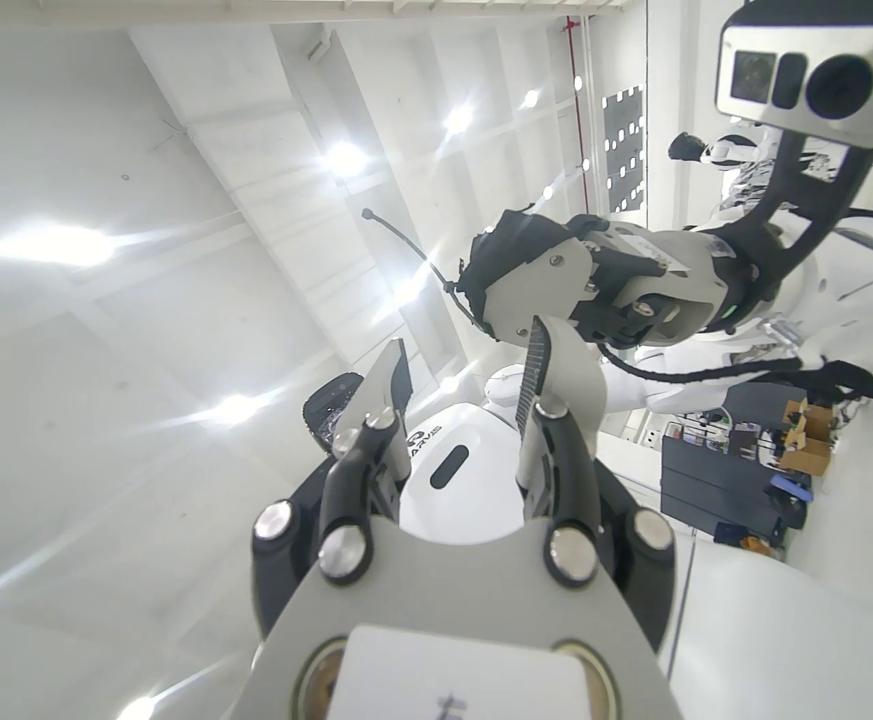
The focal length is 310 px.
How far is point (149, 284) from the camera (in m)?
1.938
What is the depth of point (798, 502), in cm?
200.9
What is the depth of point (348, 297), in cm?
269.8
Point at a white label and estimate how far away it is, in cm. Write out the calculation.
Position in the image: (395, 673)
Opposite edges: (340, 672), (584, 672)
Span in the image = 584 - 340 = 244 px
Actual span ≈ 3.9 cm
Distance from the camera = focal length * actual span / span in the image = 310 * 3.9 / 244 = 5.0 cm
